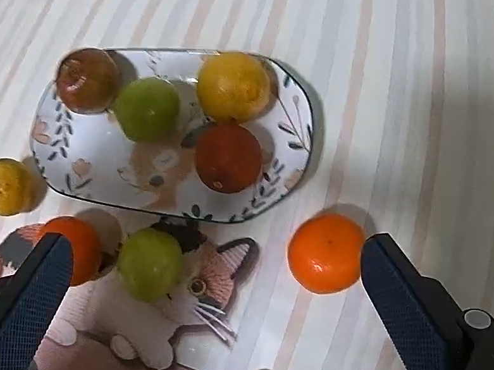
Is the dark orange seen at (325, 246) closest to the right or left edge of the photo? right
To pan the camera from the yellow lemon seen at (234, 81) toward the dark orange seen at (325, 246), which way should it not turn, right or left? left
